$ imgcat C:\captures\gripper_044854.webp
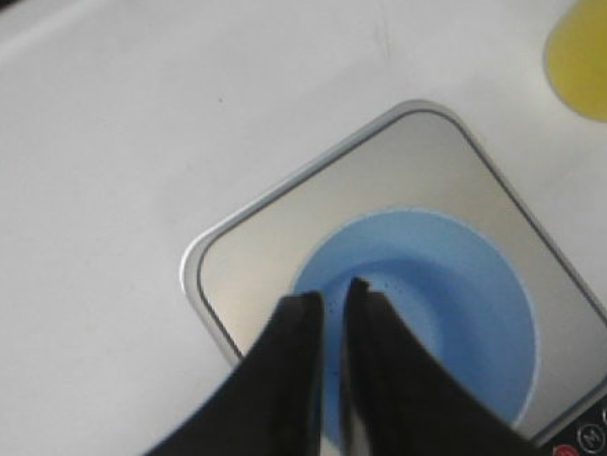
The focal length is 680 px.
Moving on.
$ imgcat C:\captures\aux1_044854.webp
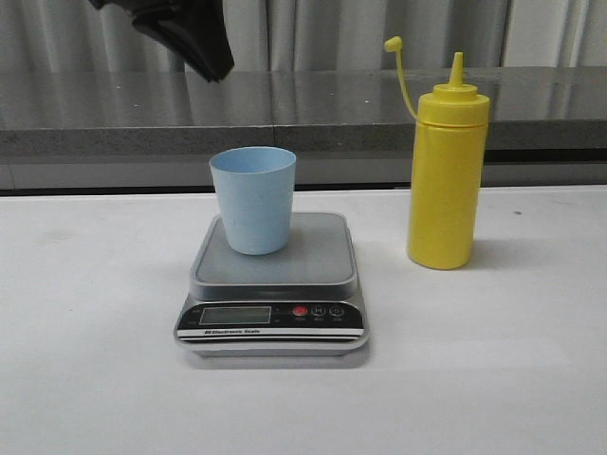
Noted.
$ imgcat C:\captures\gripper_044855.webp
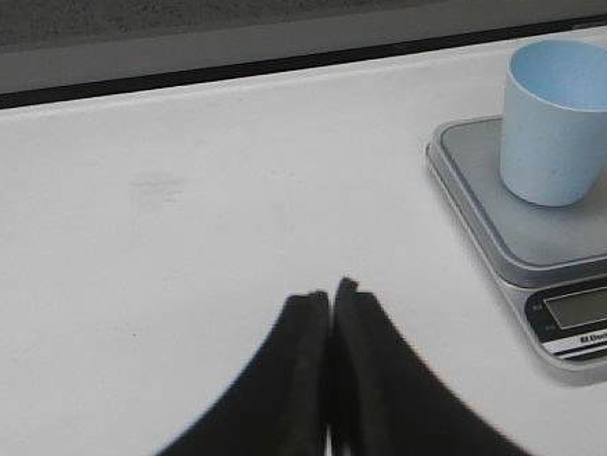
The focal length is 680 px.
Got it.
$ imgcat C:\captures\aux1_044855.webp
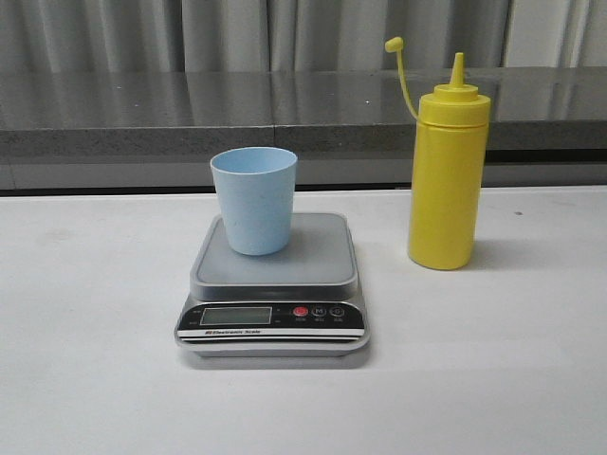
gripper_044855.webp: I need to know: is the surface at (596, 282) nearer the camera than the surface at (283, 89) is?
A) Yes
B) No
A)
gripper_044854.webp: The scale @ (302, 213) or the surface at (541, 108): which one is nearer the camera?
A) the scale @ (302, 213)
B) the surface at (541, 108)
A)
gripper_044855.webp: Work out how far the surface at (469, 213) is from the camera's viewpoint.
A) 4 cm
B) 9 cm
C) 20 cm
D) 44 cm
D)
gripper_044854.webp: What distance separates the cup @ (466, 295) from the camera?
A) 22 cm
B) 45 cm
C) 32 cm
A)
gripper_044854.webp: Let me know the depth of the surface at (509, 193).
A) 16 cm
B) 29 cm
B)
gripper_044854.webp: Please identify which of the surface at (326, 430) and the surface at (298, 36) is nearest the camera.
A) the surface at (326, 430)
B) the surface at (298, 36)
A)
